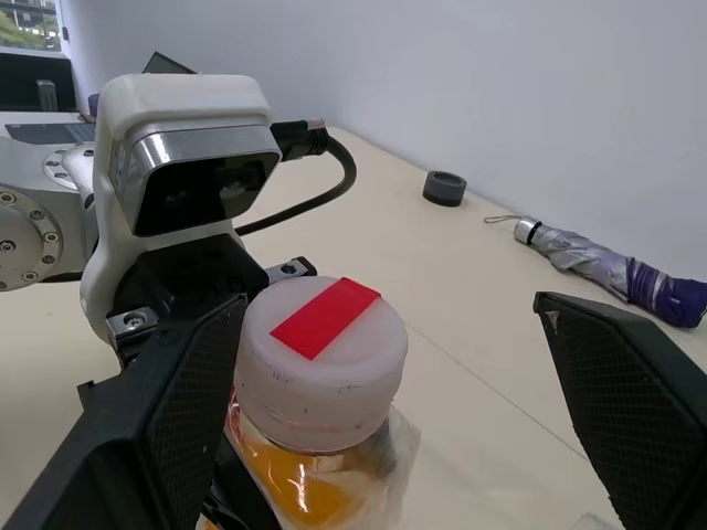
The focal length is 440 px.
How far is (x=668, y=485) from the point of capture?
62 millimetres

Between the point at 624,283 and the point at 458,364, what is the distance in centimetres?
26.6

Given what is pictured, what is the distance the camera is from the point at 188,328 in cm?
7.5

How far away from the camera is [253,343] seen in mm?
97

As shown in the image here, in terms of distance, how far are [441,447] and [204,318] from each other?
9.87 inches

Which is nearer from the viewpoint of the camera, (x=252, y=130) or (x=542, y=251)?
(x=252, y=130)

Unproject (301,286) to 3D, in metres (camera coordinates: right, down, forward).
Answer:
(-0.012, 0.005, 0.116)

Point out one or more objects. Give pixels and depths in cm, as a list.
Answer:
- red strip (320, 342): 9.8 cm

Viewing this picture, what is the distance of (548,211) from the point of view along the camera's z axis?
2.074 feet

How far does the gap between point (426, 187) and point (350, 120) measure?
0.279m

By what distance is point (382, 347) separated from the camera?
10.0cm

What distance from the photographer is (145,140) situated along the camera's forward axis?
0.108 m

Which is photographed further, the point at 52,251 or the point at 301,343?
the point at 52,251

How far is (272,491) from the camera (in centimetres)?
10.4

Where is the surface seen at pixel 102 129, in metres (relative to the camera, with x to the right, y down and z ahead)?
(-0.067, -0.038, 0.118)

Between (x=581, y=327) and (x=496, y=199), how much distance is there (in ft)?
2.105

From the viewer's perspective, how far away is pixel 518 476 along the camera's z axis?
0.277 m

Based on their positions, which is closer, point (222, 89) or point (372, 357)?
point (372, 357)
